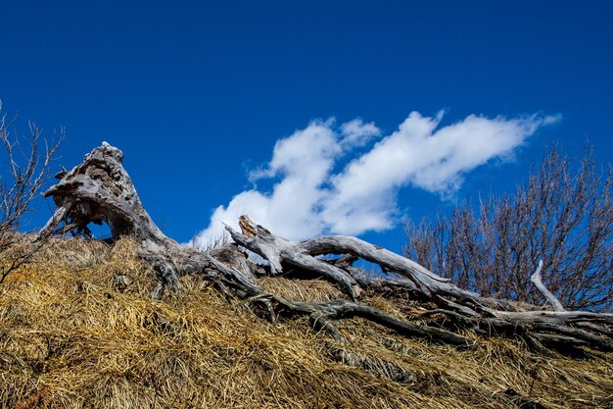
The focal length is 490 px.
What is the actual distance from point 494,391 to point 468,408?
1.42 ft

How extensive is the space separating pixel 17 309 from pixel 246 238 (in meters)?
3.21

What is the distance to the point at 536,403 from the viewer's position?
3.72 meters

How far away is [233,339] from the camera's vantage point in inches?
162

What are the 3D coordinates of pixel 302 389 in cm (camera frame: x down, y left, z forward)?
(132, 3, 350)

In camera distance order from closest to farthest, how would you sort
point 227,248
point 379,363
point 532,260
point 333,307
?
1. point 379,363
2. point 333,307
3. point 227,248
4. point 532,260

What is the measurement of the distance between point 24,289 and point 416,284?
4.49 metres

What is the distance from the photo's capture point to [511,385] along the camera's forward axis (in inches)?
168

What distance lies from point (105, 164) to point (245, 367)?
6025 mm

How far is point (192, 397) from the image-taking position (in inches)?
132

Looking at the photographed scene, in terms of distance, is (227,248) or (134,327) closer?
(134,327)

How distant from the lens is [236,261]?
22.4 feet

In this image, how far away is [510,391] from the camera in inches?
152

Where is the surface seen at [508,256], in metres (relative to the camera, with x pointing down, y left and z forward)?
(1.21, -4.73, 11.45)

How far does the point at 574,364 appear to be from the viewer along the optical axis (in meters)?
4.96

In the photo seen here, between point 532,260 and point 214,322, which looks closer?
point 214,322

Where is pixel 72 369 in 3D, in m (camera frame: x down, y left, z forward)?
(1.18, 1.68, 3.53)

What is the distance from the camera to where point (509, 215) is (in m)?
11.4

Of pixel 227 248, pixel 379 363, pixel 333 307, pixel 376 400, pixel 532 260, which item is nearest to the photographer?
pixel 376 400

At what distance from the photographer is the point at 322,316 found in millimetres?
4938

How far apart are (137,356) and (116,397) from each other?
0.48m

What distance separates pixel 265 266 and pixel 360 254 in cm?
137

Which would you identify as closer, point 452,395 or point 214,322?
point 452,395
